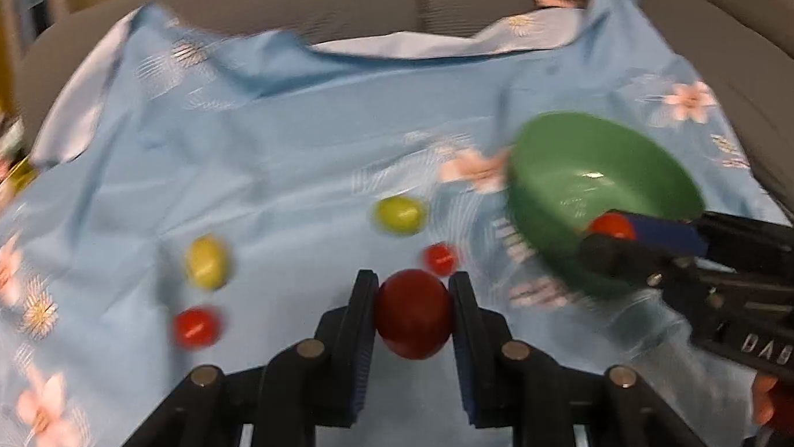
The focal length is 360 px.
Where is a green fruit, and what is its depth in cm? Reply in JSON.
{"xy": [401, 215], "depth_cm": 30.3}
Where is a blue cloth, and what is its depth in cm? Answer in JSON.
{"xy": [266, 142], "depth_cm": 39.8}
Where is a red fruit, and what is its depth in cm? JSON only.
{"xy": [414, 320], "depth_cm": 9.9}
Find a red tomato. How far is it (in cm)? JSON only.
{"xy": [439, 257], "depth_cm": 27.3}
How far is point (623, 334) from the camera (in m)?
0.240
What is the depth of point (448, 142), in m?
0.404
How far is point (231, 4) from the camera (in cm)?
43.2
